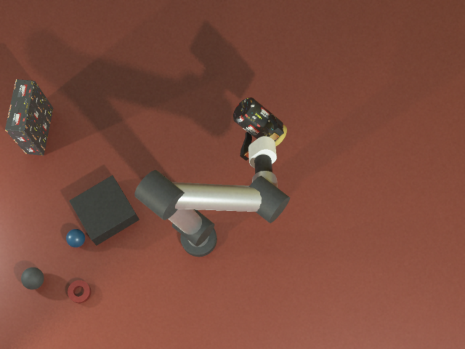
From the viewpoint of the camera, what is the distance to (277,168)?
2.565m

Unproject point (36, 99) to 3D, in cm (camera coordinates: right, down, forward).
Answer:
(-59.4, -22.8, 252.1)

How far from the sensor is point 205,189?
77.71 inches

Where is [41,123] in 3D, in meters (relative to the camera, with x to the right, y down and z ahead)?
(-0.594, -0.159, 2.585)

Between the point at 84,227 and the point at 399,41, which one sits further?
the point at 399,41

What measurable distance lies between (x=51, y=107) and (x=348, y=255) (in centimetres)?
105.0

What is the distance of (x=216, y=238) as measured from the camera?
2.473 m

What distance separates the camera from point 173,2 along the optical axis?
278.1cm

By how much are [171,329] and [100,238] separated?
0.347m

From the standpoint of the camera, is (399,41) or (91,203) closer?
(91,203)

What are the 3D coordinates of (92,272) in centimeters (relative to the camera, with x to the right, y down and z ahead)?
(-42.1, 29.4, 249.8)

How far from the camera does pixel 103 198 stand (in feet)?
8.202

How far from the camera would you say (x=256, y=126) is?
7.330 feet

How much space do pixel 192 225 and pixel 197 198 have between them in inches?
11.21

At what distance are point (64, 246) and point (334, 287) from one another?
825 millimetres

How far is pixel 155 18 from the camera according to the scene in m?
2.766

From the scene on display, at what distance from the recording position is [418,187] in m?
2.515

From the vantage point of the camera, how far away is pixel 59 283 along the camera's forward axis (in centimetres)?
249.4

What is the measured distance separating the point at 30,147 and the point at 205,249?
24.98 inches

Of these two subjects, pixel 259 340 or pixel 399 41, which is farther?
pixel 399 41

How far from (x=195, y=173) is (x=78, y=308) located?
539 mm
